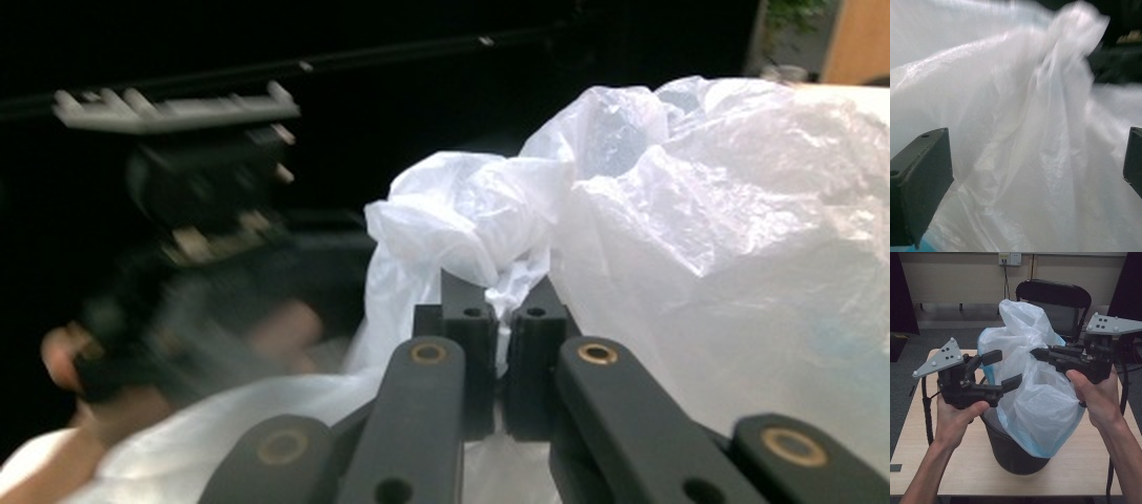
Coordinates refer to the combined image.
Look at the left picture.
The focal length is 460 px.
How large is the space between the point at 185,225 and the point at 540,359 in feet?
0.513

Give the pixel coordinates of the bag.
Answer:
(494, 238)

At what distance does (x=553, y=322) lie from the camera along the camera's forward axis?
7.7 cm

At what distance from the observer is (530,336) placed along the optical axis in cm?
7.8

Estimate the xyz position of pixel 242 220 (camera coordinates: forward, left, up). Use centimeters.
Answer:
(19.5, 8.6, 1.3)

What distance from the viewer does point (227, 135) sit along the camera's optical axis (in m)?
0.188

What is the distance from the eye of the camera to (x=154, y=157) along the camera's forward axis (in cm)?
16.4

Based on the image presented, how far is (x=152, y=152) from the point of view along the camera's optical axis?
165mm

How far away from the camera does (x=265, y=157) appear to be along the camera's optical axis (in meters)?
0.195

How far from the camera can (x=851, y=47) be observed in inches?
109.72

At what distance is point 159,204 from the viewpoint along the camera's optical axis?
0.556 feet

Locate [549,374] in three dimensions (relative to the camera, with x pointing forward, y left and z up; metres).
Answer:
(0.080, -0.018, -0.022)
